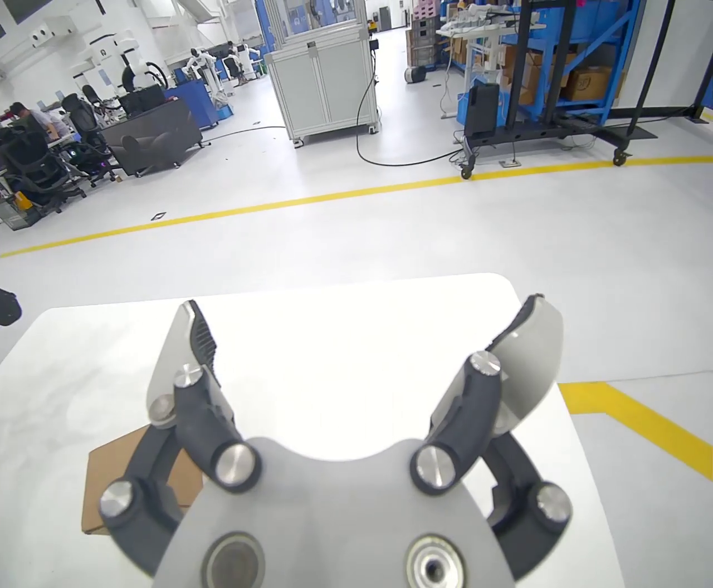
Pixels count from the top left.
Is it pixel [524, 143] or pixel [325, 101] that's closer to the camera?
pixel [524, 143]
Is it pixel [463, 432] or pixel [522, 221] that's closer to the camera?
pixel [463, 432]
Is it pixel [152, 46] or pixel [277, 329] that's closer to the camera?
pixel [277, 329]
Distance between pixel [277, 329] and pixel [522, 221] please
5 ft
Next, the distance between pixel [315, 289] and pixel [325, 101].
9 ft
